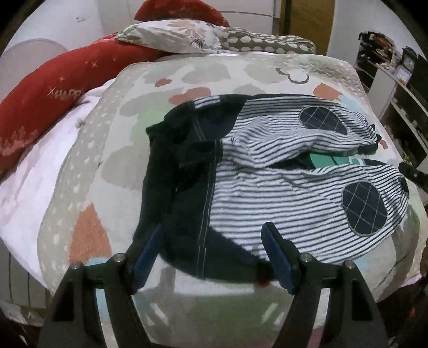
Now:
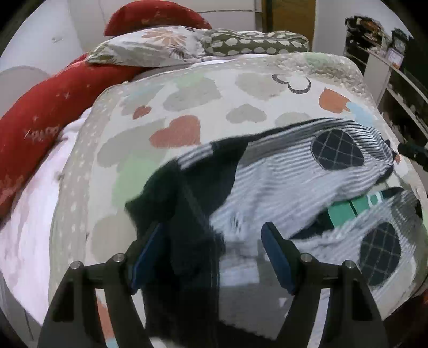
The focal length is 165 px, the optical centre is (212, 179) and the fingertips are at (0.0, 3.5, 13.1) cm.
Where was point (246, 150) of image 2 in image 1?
[245, 105]
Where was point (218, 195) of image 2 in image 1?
[220, 132]
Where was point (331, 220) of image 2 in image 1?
[313, 163]
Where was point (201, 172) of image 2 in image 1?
[209, 117]
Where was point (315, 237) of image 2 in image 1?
[298, 169]
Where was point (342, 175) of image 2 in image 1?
[323, 131]
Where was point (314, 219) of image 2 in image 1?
[297, 153]
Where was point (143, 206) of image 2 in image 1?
[161, 129]
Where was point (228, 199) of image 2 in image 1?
[228, 134]
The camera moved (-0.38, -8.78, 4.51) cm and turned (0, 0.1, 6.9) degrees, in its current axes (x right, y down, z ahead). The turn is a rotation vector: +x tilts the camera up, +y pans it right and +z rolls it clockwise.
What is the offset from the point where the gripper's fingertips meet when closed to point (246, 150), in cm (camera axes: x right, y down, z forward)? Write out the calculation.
In image 1: (245, 105)
Lens distortion: too large to triangulate
Depth by eye ≈ 19.2 cm
Right of the camera ≈ 4.1 cm
Down from the camera ≈ -3.6 cm
Offset = (right, down, depth) - fingertips = (4.1, -3.6, 19.2) - (0.0, 3.5, 13.1) = (4.1, -7.1, 6.1) cm
Between the fingers? no
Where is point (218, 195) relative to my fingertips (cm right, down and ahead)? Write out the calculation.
In image 1: (220, 132)
Lens distortion: small
Corrected for the turn = (220, 132) rotated by (0, -0.1, -6.9) degrees = (214, 131)
Shift in y = 131 - 195 = -64 px
Pixels from centre = 131 - 179 = -48 px
Depth = (focal length × move down - pixels from centre × move ahead) / shift = (165 × (-8.78) - (-48) × 4.51) / (-64) = (-1448.7 - (-216.48)) / (-64) = -1232.22 / (-64) = 19.3 cm
Right of the camera = (x - centre x) × depth / focal length = (218 - 212) × 19.3 / 165 = 0.7 cm
Down from the camera = (y - centre y) × depth / focal length = (195 - 179) × 19.3 / 165 = 1.9 cm
Offset = (right, down, depth) - fingertips = (0.7, 1.9, 19.3) - (0.0, 3.5, 13.1) = (0.7, -1.6, 6.2) cm
Between the fingers? no
